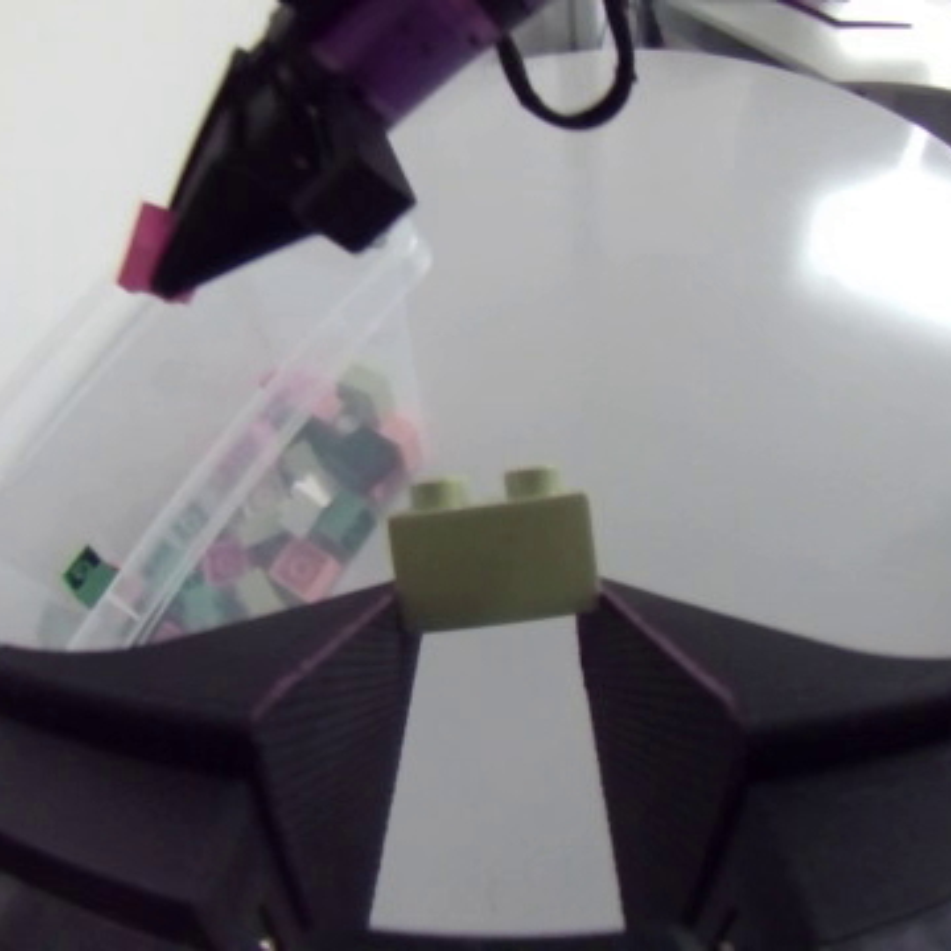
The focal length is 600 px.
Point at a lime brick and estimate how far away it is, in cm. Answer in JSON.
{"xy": [500, 553], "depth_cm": 9.6}
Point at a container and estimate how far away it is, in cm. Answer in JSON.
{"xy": [25, 516], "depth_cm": 26.4}
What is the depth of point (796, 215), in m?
0.523
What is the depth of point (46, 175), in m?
0.412
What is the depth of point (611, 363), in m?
0.437
